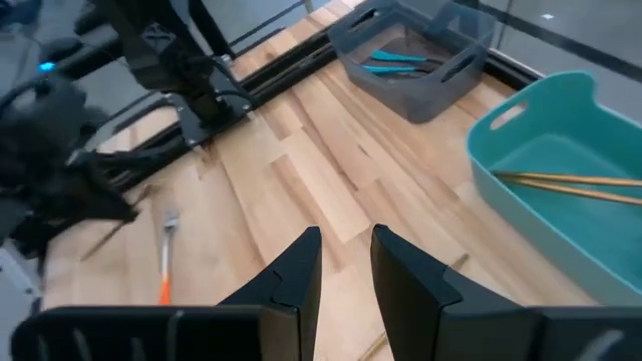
how far is the orange-handled utensil at (166, 270) away from the gripper tips
Use mm. A rough figure will do.
Around 401 millimetres to the orange-handled utensil at (166, 270).
